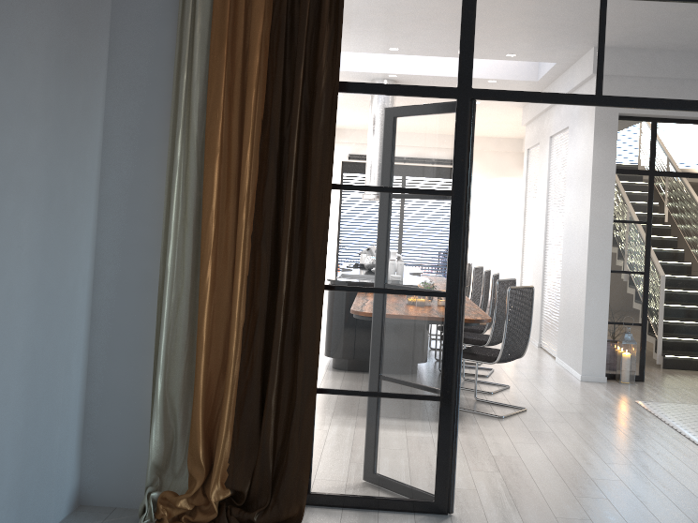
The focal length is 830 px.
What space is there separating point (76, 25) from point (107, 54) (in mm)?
416

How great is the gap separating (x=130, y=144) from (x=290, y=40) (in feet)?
3.05

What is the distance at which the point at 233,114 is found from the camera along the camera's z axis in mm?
3921

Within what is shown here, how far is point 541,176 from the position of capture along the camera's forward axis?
11038 mm

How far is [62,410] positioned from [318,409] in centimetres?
122

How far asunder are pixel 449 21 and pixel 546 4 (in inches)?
19.7

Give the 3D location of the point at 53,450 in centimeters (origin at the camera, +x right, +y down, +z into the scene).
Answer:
(-130, 83, 375)

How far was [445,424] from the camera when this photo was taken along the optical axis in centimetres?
423

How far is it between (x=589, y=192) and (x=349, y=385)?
193 inches

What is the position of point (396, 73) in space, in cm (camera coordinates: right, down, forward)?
(24, -96, 418)

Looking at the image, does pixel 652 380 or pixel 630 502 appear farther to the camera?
pixel 652 380

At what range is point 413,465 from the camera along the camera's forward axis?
426 cm

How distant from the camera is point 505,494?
182 inches

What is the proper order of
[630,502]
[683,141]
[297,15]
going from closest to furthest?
[297,15], [630,502], [683,141]

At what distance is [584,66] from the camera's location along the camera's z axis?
13.6ft

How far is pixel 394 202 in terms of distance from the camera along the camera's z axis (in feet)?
13.8

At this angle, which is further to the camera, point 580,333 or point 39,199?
point 580,333

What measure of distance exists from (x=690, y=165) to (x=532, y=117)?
346 cm

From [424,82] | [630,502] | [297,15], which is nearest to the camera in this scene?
[297,15]

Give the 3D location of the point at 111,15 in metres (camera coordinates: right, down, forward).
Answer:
(-1.16, -1.20, 4.01)

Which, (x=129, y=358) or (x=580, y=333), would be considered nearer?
(x=129, y=358)

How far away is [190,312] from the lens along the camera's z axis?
13.1 ft

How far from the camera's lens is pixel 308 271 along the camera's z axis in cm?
385
